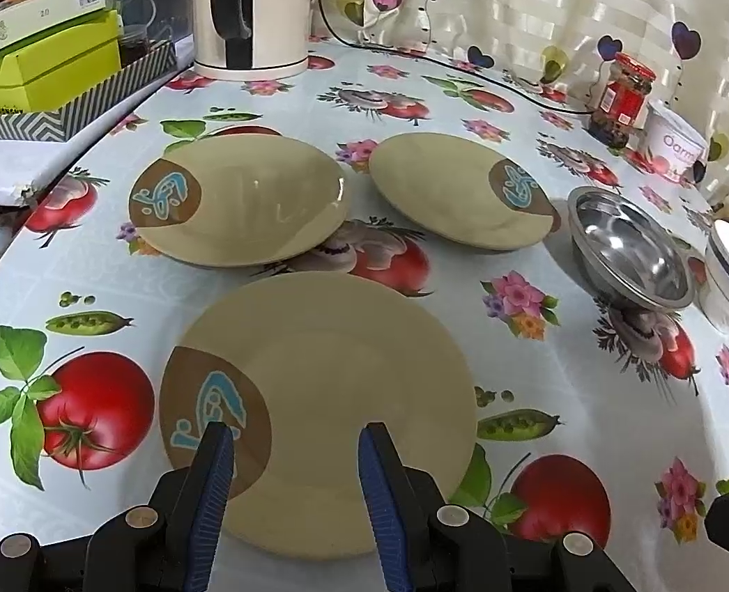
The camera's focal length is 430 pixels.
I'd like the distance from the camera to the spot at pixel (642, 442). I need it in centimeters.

21.7 cm

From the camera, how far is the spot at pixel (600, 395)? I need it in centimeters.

23.4 cm

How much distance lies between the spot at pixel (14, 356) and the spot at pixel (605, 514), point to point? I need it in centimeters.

34.0 cm

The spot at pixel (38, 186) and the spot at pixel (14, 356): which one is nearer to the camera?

the spot at pixel (14, 356)

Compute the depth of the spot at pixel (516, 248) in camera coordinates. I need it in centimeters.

27.9 cm

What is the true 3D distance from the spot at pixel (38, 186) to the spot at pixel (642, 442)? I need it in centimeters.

50.8 cm

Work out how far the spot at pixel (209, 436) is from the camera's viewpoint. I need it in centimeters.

10.3 cm

